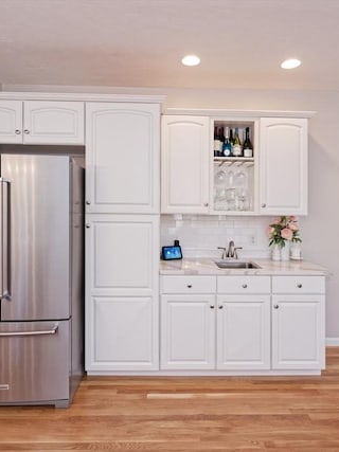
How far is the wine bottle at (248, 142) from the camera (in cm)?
373.5
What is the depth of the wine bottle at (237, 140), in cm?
364.6
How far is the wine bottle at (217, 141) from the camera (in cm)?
362.7
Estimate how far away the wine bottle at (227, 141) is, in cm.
363.7
